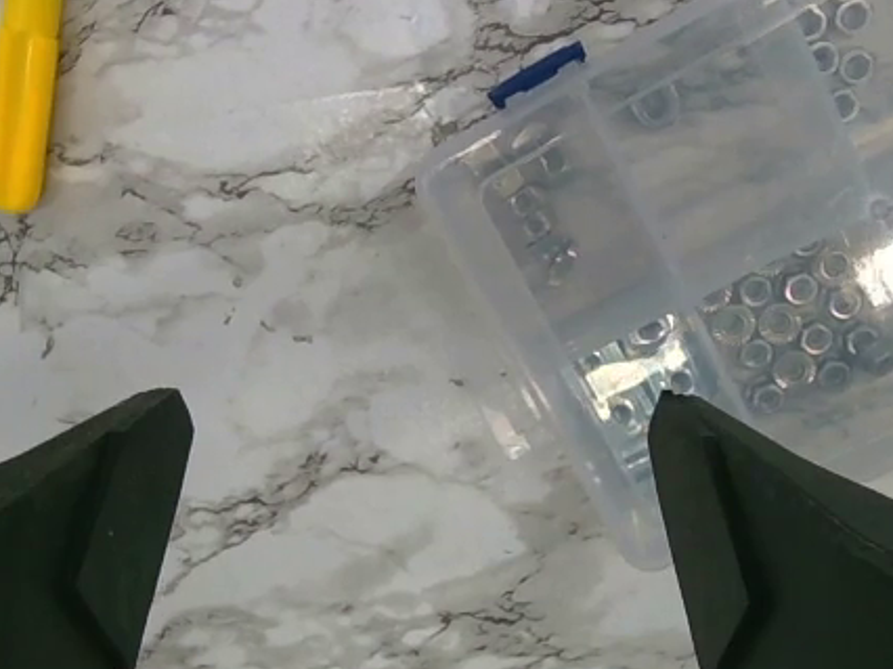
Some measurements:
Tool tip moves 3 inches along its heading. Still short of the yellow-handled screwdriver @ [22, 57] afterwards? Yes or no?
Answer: Yes.
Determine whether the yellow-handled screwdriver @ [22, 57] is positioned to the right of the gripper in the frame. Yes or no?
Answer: No.
